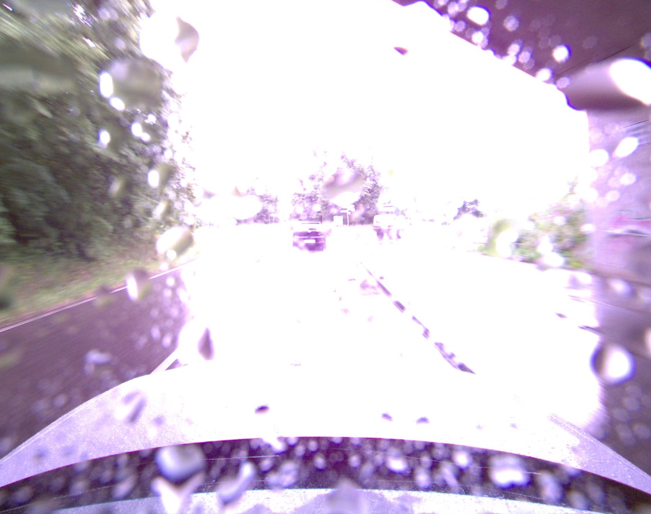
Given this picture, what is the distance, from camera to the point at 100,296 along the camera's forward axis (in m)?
7.90

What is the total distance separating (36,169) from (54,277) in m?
2.95

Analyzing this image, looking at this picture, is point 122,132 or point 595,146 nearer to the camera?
point 595,146

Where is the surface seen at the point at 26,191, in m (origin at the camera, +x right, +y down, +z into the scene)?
(-8.22, -1.78, 9.10)

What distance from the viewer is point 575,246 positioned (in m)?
10.7

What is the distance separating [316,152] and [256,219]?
2023 cm

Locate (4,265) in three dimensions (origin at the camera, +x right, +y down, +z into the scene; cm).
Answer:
(-806, 19, 845)

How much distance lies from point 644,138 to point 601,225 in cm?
194

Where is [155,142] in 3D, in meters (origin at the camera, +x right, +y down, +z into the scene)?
(-4.87, -3.22, 9.53)

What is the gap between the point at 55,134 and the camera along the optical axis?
690 cm

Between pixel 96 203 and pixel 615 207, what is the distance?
1538 cm

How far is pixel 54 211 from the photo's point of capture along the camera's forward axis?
9.96 metres

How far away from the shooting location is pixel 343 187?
41.0 m

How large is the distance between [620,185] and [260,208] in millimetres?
60766

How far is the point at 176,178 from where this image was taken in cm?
1456

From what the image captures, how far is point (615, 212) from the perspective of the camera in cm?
782

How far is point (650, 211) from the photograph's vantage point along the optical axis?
7.06m

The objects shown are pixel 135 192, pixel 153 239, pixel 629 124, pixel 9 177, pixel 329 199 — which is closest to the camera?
pixel 629 124

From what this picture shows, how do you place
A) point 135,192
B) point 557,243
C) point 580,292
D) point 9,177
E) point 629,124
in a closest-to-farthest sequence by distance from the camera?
1. point 580,292
2. point 629,124
3. point 9,177
4. point 135,192
5. point 557,243

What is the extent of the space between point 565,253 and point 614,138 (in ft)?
12.5

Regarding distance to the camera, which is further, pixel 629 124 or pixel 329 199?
pixel 329 199

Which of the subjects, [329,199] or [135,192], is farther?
[329,199]

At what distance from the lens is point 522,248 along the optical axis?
1177 centimetres
